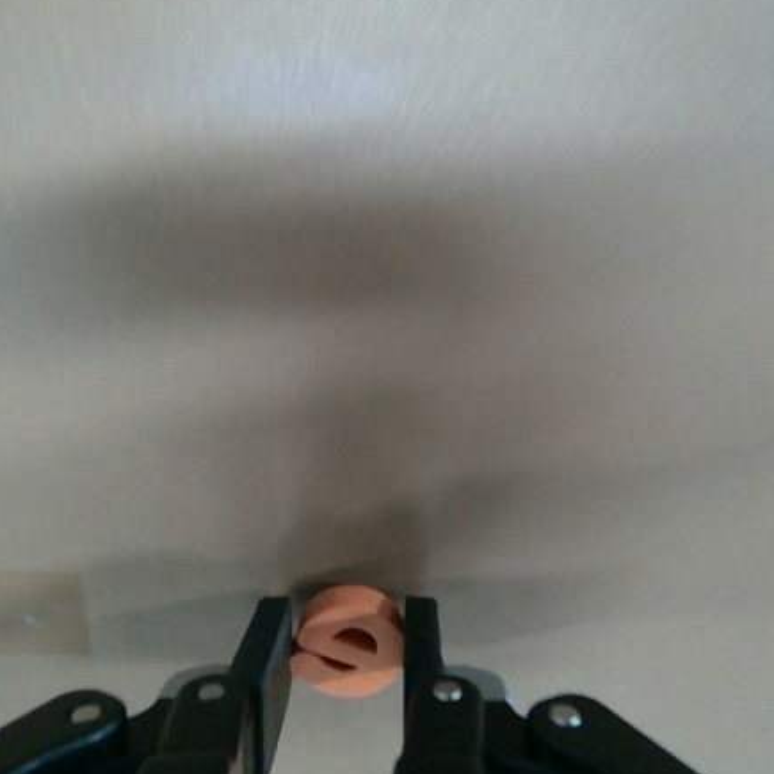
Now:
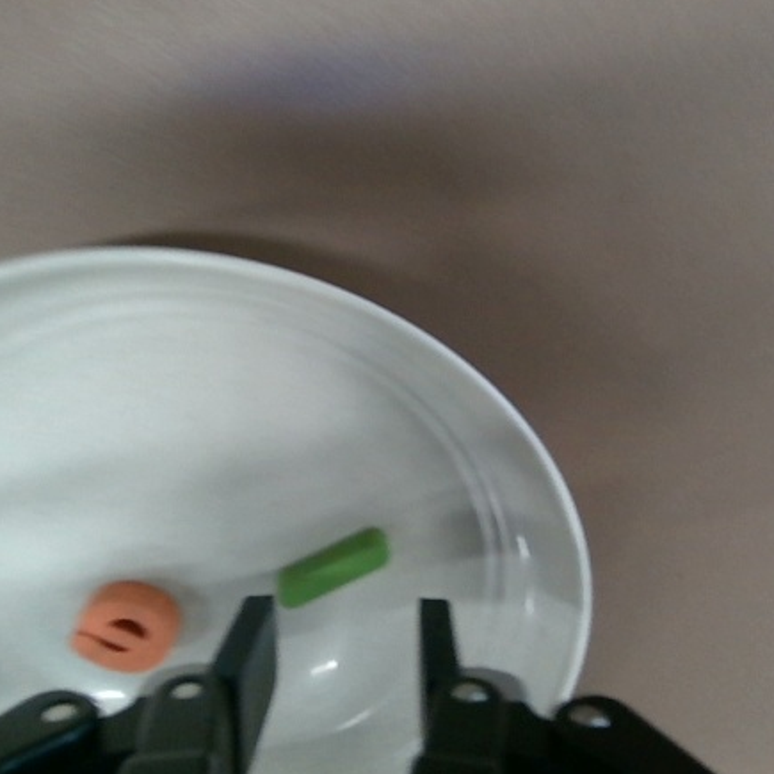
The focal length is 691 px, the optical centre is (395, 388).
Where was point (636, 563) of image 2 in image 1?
out of view
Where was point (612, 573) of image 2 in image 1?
out of view
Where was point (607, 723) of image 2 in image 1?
on the gripper
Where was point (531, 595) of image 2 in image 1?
out of view
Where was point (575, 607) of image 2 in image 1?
out of view
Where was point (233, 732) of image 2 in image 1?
on the gripper
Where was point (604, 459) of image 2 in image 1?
out of view
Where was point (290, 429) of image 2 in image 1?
out of view
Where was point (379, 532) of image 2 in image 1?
out of view
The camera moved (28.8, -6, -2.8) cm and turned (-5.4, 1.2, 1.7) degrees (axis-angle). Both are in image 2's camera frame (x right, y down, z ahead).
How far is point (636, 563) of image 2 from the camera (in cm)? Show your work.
Same point in image 1: out of view, so can't triangulate
Depth by eye ≈ 19.7 cm
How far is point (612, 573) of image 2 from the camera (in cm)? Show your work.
Same point in image 1: out of view, so can't triangulate
Depth by eye ≈ 19.8 cm
